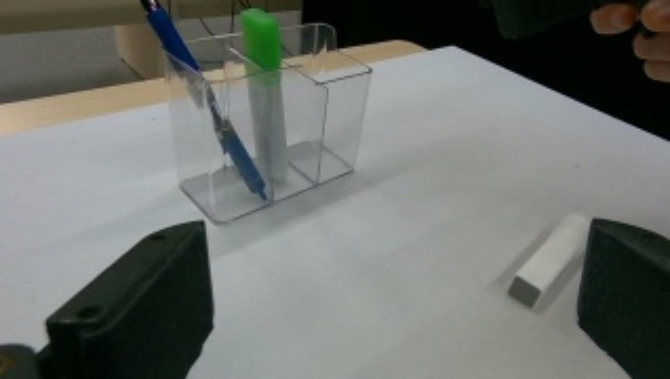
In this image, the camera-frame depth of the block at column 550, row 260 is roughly 28.0 centimetres.
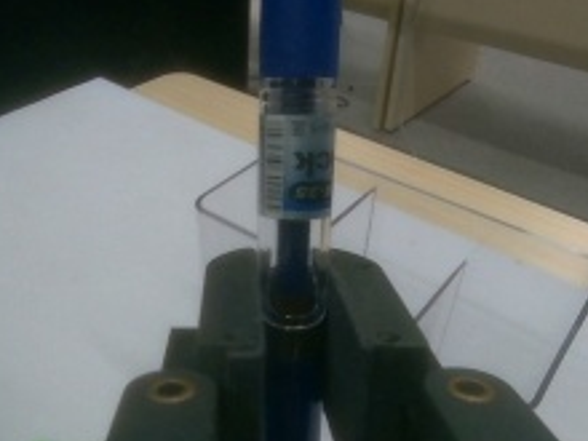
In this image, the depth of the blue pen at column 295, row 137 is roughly 7.9 centimetres.
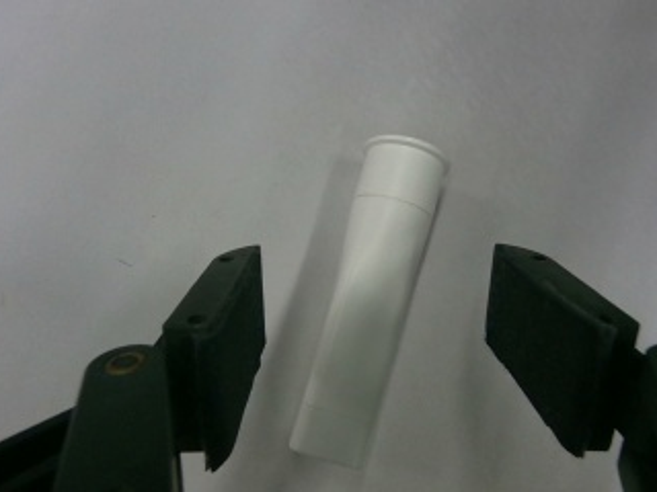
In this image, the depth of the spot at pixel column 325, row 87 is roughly 15.6 centimetres.
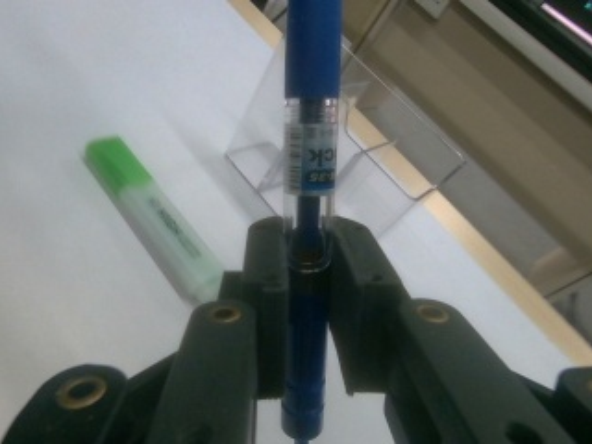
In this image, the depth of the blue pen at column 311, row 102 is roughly 7.5 centimetres.
